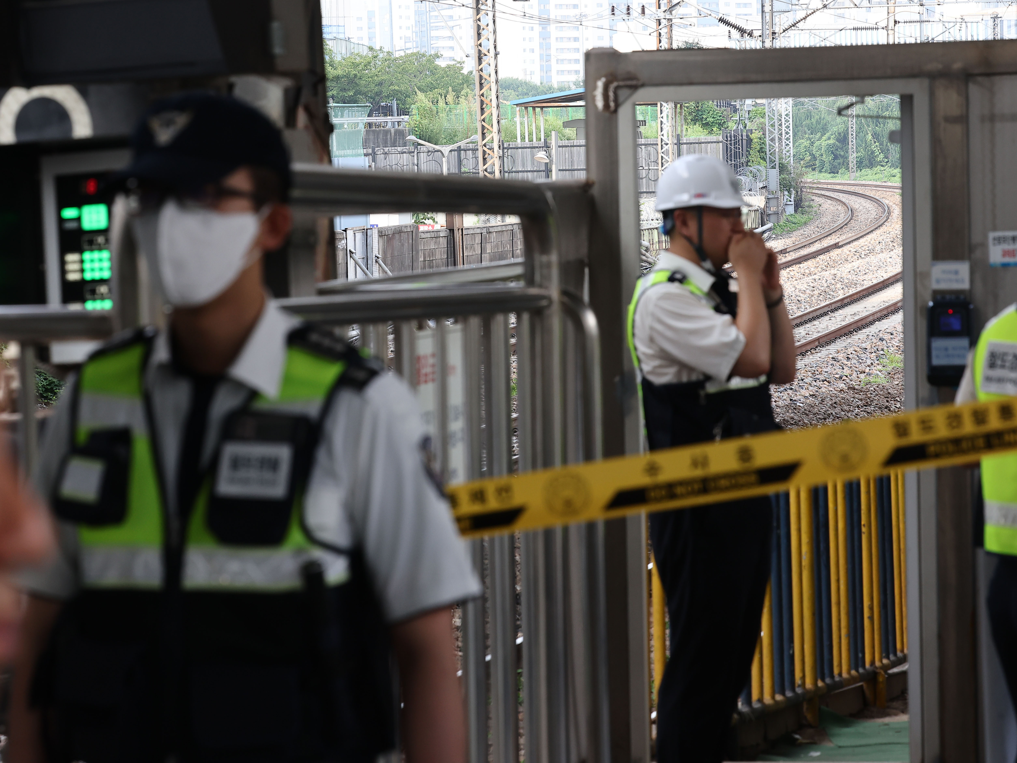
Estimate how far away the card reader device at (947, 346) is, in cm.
820.3
